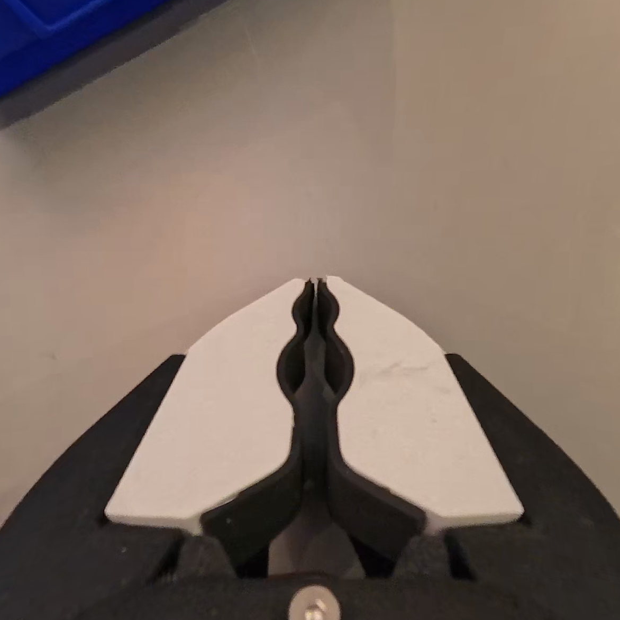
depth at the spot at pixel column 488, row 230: 14 cm
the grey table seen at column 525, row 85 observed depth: 15 cm
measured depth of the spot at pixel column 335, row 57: 17 cm
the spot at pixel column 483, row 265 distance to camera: 14 cm
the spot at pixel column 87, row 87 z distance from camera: 19 cm
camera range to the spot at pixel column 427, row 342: 10 cm
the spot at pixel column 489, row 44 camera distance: 16 cm
